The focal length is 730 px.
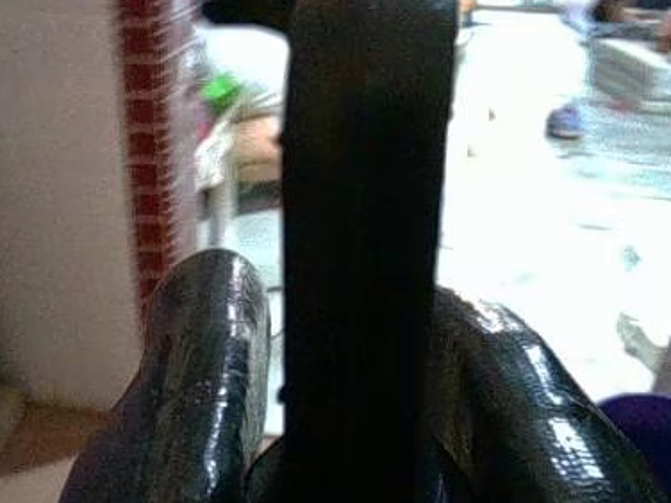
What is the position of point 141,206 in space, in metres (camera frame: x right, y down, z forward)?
(-0.311, -0.073, 1.145)

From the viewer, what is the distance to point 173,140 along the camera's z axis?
1.115 m

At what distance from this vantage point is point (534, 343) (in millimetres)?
75

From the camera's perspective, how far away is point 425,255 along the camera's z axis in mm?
66

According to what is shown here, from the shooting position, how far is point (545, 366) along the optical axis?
0.236 feet

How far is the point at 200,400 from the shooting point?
0.205 feet

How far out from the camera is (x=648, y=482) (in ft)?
0.206

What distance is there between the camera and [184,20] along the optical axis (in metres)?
1.115

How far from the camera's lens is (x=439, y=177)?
2.58 inches

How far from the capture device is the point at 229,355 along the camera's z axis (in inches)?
2.69
